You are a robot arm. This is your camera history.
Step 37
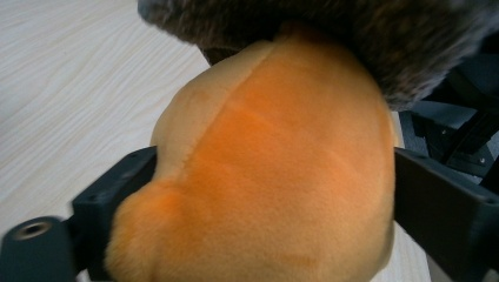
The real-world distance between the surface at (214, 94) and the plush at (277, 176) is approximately 0.027 m.
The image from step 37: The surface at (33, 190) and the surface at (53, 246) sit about 0.169 m from each other.
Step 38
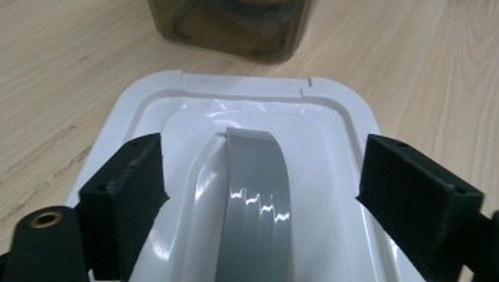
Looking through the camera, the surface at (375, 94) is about 0.228 m away.
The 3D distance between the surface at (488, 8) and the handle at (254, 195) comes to 0.361 m.
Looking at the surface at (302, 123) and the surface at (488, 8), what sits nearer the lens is the surface at (302, 123).
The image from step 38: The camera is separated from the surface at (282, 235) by 0.111 m.
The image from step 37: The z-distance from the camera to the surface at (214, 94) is 0.067 m.
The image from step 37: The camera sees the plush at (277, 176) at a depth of 0.058 m.
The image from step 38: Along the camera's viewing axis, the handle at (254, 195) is 0.117 m out.
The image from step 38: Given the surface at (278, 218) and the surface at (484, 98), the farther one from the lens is the surface at (484, 98).
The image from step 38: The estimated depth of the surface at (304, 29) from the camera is 0.266 m.
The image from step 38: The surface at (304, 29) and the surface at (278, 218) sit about 0.203 m from each other.
